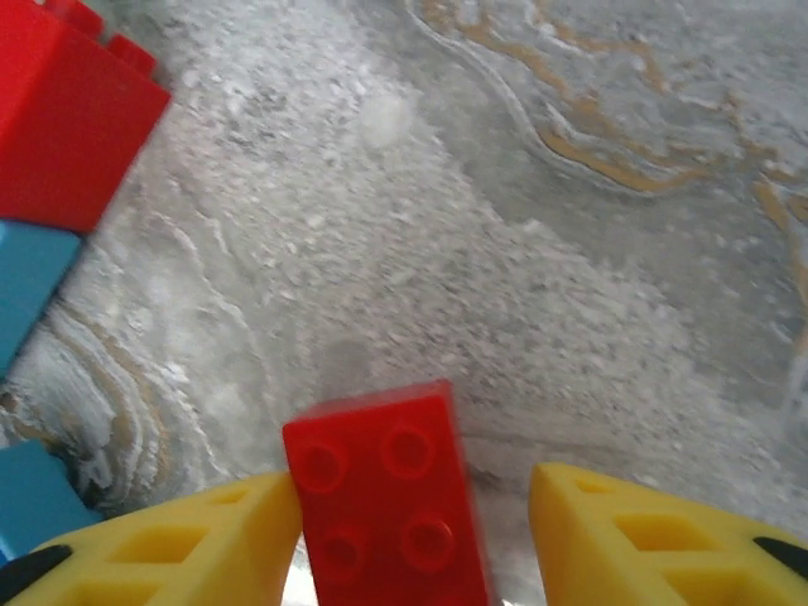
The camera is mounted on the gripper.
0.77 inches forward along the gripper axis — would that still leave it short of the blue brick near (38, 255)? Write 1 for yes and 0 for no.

1

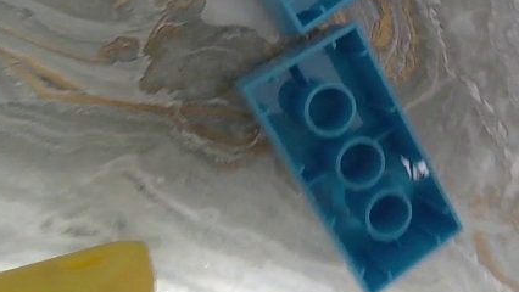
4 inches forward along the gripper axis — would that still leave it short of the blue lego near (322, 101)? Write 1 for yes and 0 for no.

0

